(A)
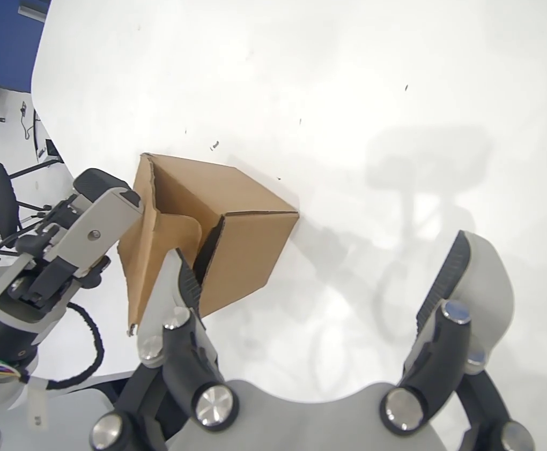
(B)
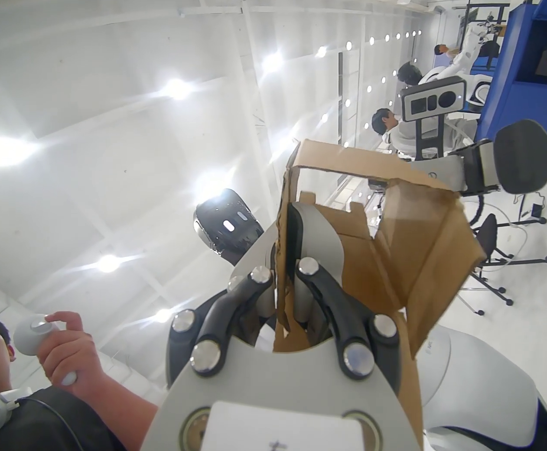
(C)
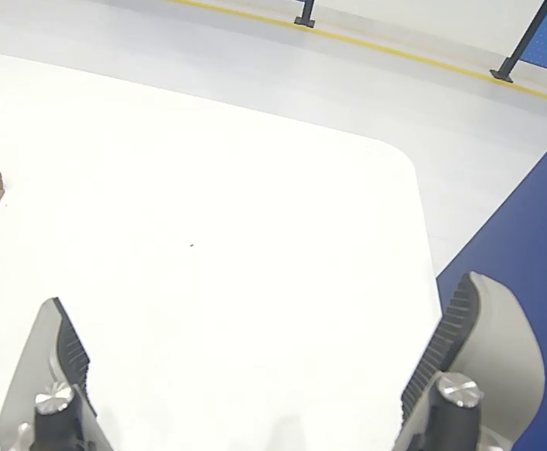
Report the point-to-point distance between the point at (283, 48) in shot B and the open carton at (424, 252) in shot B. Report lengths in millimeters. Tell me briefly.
roughly 5283 millimetres

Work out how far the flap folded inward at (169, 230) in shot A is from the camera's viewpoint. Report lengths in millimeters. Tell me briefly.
About 134 millimetres.

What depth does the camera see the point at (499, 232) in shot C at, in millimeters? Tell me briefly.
Roughly 423 millimetres.

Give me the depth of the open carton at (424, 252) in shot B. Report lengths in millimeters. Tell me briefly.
Around 113 millimetres.

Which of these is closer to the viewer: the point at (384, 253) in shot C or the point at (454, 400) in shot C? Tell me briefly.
Pretty sure it's the point at (454, 400) in shot C.

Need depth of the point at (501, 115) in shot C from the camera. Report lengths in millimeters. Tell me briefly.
It's about 2427 millimetres away.

